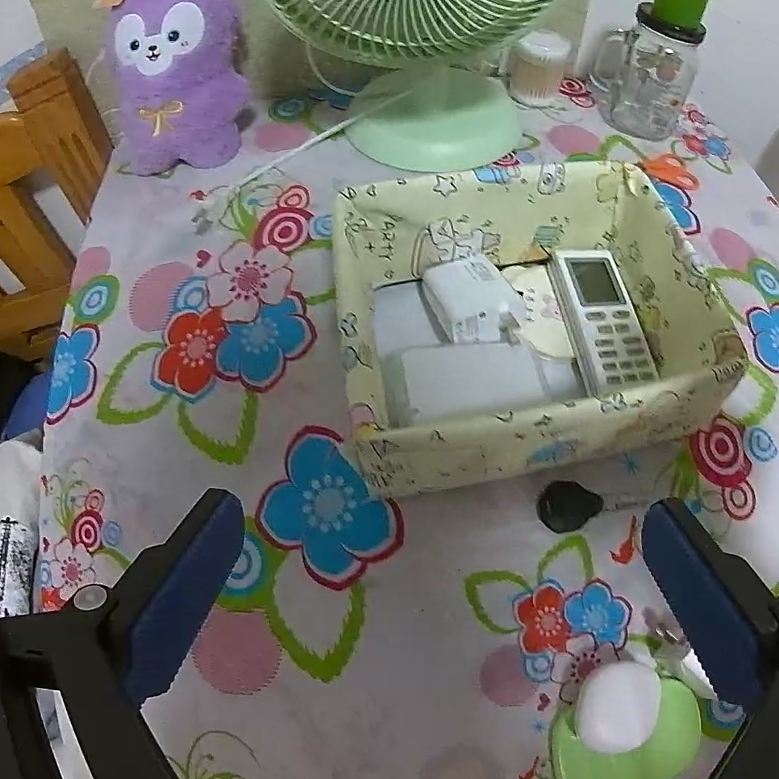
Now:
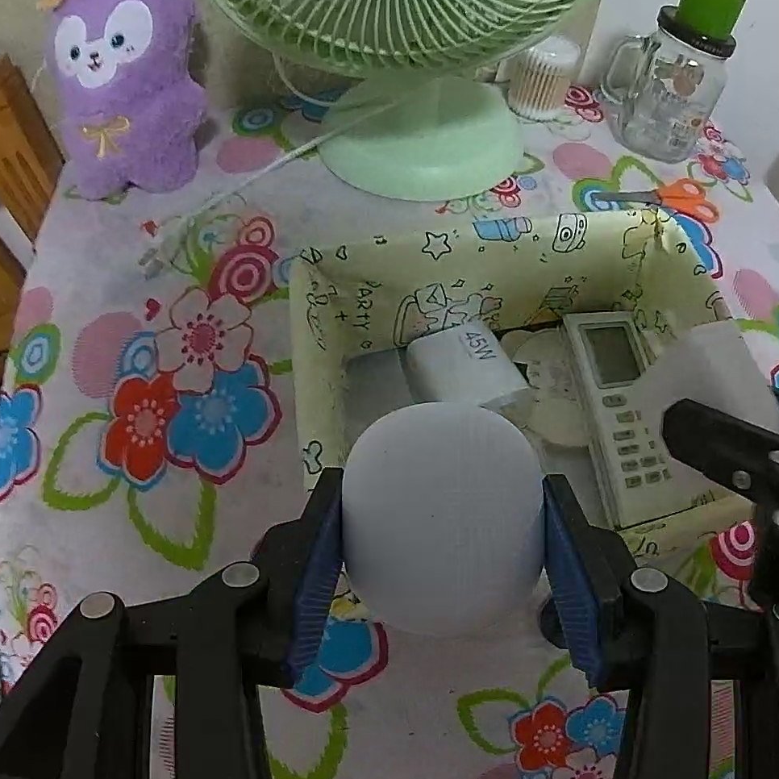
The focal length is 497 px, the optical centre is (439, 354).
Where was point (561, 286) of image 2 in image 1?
[548, 225]
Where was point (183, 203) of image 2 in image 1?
[228, 176]
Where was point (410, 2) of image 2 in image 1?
[421, 4]
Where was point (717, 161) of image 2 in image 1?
[699, 140]
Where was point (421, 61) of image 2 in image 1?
[431, 52]
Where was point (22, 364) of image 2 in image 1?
[81, 308]
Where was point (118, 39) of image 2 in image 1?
[174, 35]
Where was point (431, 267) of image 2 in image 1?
[441, 203]
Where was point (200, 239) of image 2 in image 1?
[245, 203]
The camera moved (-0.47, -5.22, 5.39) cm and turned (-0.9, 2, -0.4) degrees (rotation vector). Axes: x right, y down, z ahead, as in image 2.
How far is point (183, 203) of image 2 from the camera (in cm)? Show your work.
Match in image 1: (228, 176)
Lens distortion: too large to triangulate
Estimated depth ≈ 34.6 cm
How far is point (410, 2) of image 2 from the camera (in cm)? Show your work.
Match in image 1: (421, 4)
Lens distortion: too large to triangulate
Estimated depth ≈ 18.9 cm
